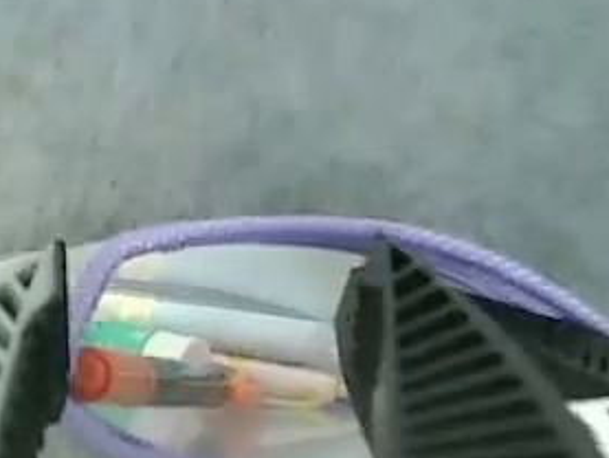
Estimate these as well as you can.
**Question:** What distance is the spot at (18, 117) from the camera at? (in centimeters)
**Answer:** 37.8 centimeters

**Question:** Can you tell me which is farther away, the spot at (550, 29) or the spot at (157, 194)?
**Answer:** the spot at (550, 29)

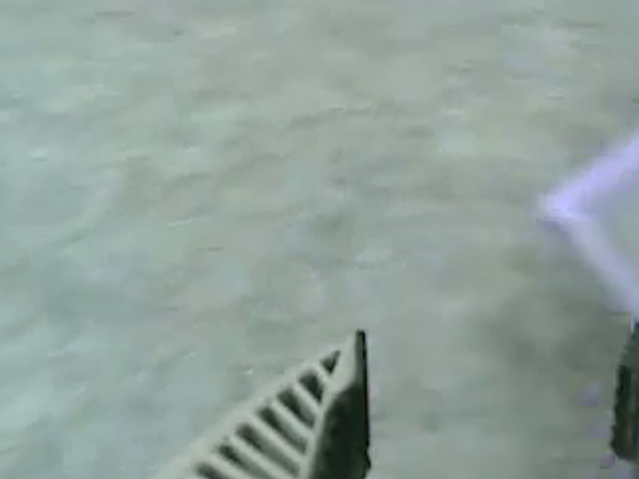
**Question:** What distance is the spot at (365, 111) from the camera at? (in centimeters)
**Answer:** 32.2 centimeters

